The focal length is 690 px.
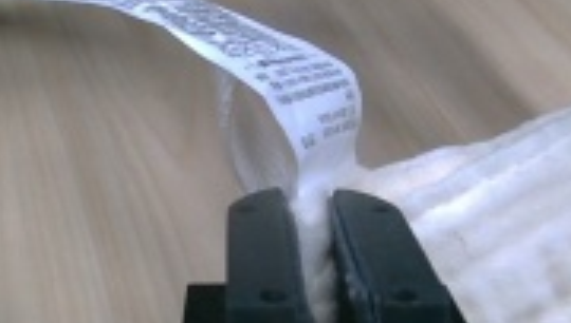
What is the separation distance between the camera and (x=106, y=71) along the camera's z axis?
0.790ft

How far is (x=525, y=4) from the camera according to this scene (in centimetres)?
23.3

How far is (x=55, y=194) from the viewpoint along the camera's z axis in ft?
0.677

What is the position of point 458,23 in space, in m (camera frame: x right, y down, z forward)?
(0.056, -0.045, 0.232)

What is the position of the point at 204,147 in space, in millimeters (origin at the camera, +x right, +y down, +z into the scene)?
(-25, -4, 211)

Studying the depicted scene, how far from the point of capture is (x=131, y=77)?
237mm

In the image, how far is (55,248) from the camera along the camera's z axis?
0.631ft

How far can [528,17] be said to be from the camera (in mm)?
229

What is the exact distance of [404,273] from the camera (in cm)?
8.2

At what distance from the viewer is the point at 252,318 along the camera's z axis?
0.075 m

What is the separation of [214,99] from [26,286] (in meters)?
0.082

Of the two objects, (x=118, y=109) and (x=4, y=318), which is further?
(x=118, y=109)

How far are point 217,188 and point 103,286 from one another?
0.043 metres

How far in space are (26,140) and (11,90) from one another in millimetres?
29

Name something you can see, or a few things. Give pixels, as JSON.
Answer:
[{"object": "printed care label", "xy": [210, 23]}]

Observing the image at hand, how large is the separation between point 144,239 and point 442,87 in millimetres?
100
